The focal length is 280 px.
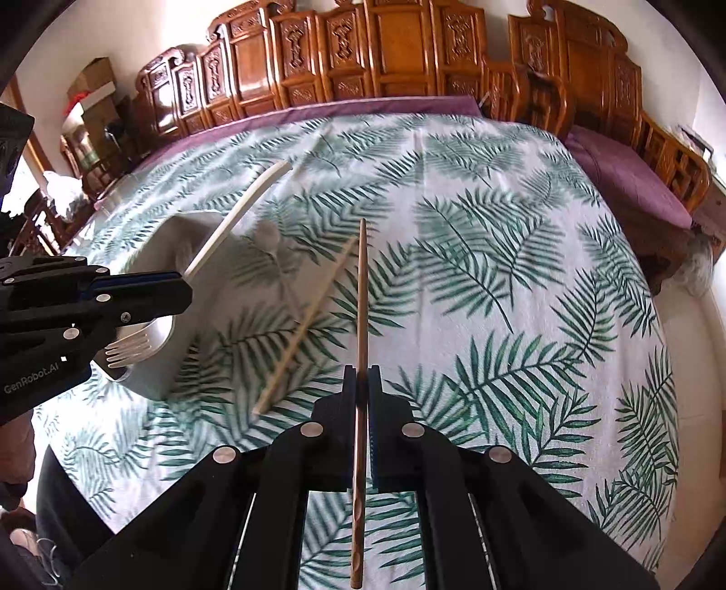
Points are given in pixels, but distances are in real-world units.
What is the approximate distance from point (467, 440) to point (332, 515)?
0.339 ft

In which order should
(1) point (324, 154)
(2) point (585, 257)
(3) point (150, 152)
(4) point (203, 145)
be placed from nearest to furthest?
1. (2) point (585, 257)
2. (1) point (324, 154)
3. (4) point (203, 145)
4. (3) point (150, 152)

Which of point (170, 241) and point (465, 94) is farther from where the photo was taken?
point (465, 94)

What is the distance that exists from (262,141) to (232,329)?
46.4cm

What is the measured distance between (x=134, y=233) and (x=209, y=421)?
17.43 inches

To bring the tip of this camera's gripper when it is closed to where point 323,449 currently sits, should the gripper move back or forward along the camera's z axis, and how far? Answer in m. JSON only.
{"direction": "back", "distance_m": 0.055}

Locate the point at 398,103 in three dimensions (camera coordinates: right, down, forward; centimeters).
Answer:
(13.5, -74.1, 82.2)

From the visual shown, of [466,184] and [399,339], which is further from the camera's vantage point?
[466,184]

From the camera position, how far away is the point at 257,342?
228 mm

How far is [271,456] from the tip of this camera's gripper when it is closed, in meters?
0.069

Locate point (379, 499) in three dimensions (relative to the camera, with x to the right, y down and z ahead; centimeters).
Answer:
(1.2, 12.6, 15.0)

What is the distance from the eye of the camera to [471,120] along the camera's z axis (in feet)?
1.449

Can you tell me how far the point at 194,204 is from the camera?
1.286 ft

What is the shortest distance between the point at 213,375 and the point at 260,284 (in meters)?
0.100

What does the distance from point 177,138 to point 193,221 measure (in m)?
1.575

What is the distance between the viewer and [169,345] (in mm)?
207

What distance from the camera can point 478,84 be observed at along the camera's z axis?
0.777 m

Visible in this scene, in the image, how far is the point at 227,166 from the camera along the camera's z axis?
1.492 feet

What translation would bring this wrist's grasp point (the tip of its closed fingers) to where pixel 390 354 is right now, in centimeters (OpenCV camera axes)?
(2.1, 0.0, 7.9)

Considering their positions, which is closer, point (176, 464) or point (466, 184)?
point (176, 464)

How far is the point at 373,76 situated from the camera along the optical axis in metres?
0.858

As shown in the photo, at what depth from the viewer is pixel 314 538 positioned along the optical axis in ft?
0.450

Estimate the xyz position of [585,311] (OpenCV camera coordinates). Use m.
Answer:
(0.209, 0.004, 0.199)

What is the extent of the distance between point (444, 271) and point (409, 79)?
3.512ft

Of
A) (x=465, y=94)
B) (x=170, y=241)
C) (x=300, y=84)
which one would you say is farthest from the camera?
(x=300, y=84)

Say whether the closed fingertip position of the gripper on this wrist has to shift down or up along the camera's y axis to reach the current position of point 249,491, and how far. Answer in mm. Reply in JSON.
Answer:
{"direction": "down", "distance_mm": 17}

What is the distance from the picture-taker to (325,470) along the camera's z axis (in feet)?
0.220
